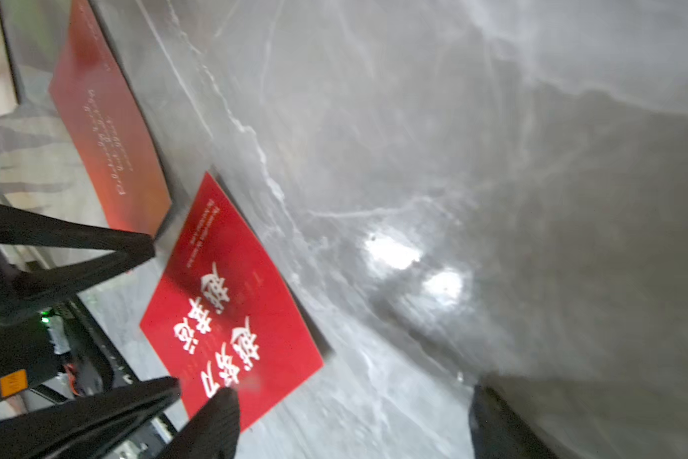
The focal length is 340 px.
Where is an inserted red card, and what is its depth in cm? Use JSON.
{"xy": [91, 95], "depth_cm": 21.1}
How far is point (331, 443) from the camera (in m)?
0.140
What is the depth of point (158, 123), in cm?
17.4
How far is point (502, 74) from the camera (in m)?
0.079
